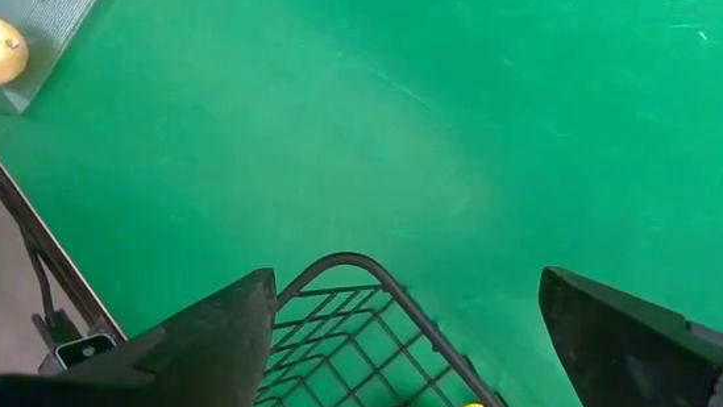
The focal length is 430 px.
the surface at (404, 341) depth ... 29.2 centimetres
the surface at (709, 277) camera distance ... 23.6 centimetres
proximity winner the surface at (431, 162) vs the surface at (125, 283) ... the surface at (431, 162)
camera depth of the surface at (228, 266) ... 33.9 centimetres
distant one of the surface at (144, 44), the surface at (689, 153) ... the surface at (144, 44)
